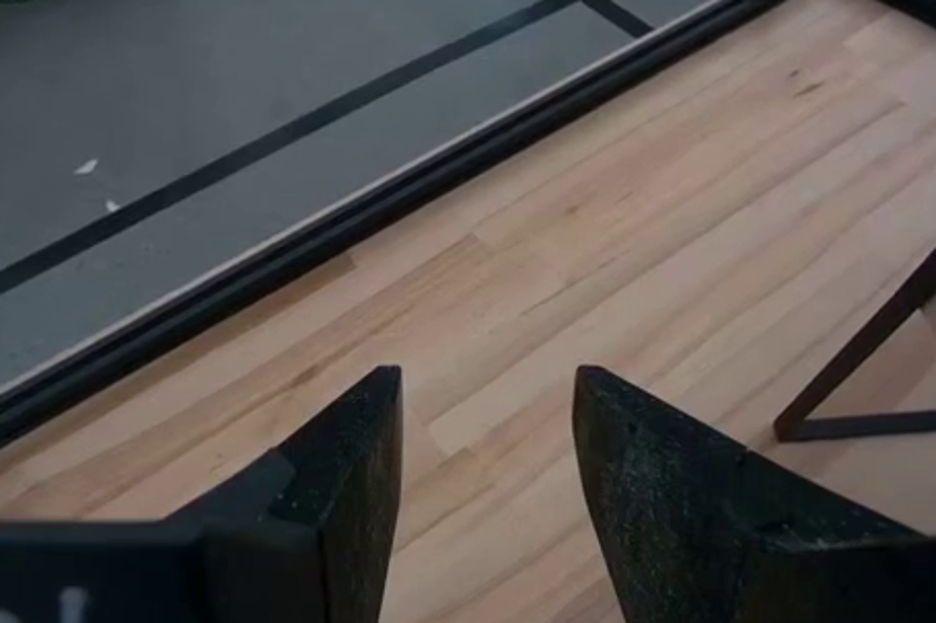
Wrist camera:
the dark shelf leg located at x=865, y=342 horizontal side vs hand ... right
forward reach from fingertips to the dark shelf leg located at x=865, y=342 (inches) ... 6
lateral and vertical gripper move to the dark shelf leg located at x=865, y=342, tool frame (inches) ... right: 6 / down: 2
